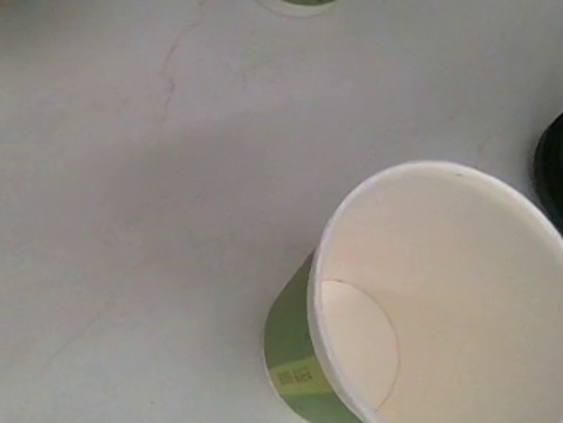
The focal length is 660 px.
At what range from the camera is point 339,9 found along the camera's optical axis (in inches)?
13.98

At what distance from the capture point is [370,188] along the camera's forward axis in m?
0.196

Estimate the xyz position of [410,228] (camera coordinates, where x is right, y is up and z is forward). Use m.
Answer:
(0.045, -0.006, 0.236)

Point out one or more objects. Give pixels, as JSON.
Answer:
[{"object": "pale green band", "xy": [298, 377]}]

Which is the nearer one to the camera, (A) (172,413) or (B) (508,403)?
(B) (508,403)

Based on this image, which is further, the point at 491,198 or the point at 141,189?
the point at 141,189

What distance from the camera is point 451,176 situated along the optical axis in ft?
0.679

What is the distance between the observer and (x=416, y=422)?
25.0cm

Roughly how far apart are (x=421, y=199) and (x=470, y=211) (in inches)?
0.66

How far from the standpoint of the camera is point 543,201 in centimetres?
33.6

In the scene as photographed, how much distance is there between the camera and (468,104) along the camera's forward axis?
14.10 inches

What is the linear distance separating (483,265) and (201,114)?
149 millimetres

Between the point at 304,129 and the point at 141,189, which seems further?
the point at 304,129

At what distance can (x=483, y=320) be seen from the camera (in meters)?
0.239

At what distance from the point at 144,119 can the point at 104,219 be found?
0.171 ft

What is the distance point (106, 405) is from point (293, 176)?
5.17 inches

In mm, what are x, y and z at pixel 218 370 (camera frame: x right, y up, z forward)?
(-27, -65, 275)

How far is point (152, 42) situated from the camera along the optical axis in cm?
31.6
